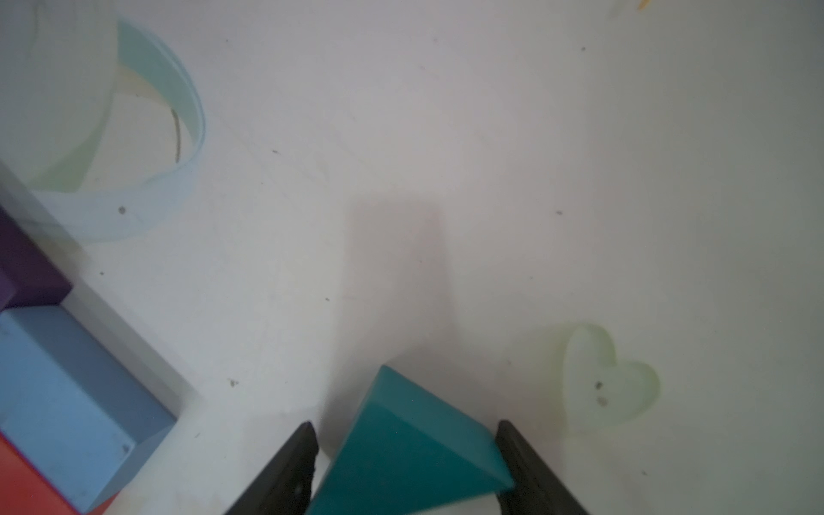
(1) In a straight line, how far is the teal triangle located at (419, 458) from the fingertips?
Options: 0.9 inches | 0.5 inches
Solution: 0.9 inches
